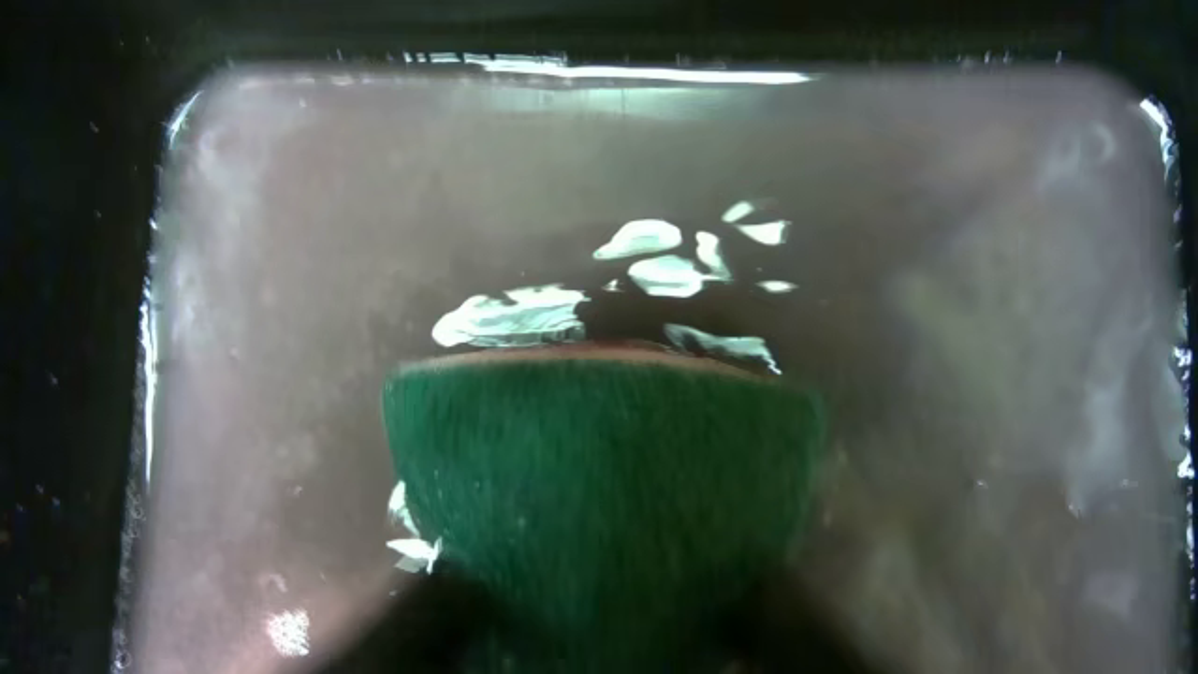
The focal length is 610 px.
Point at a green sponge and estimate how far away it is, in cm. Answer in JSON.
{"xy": [605, 476], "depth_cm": 7.5}
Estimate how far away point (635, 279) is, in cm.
10.1
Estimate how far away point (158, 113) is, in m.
0.106
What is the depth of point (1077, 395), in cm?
9.5
